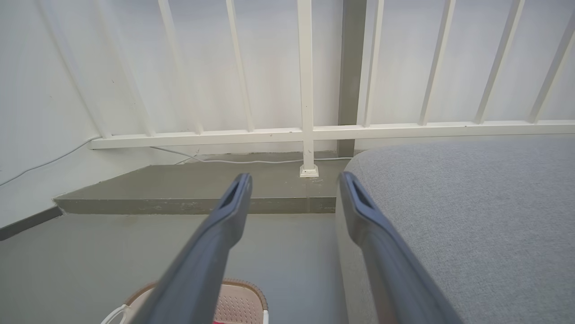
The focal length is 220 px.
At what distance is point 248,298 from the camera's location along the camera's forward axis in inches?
16.84

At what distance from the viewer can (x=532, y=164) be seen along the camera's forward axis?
0.328 meters

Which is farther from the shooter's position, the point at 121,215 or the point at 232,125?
the point at 232,125

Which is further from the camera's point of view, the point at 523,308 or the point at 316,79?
the point at 316,79

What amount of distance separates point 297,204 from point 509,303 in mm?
589

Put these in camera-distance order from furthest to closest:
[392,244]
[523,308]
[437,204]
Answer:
[437,204], [523,308], [392,244]

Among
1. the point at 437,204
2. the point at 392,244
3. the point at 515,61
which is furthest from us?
the point at 515,61

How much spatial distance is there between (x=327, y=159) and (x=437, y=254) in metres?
0.705

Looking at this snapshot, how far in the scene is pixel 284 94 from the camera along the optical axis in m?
0.945

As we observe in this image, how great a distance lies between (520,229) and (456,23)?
820 mm

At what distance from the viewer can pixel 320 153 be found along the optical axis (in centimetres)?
102.4

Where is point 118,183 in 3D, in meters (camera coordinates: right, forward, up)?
(-0.694, 0.884, -0.091)

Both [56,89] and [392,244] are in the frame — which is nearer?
[392,244]

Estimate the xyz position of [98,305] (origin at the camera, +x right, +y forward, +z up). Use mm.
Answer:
(-489, 539, -372)

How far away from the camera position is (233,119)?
1.018 meters

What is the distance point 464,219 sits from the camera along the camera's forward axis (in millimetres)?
268

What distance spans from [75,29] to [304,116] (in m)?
0.809

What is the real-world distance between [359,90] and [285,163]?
419 millimetres

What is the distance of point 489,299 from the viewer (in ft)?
0.631

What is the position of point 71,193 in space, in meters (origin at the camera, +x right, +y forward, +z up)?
(-0.860, 0.840, -0.127)

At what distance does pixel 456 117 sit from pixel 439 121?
0.069 m

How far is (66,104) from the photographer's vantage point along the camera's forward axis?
2.413 ft

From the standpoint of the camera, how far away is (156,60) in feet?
2.877
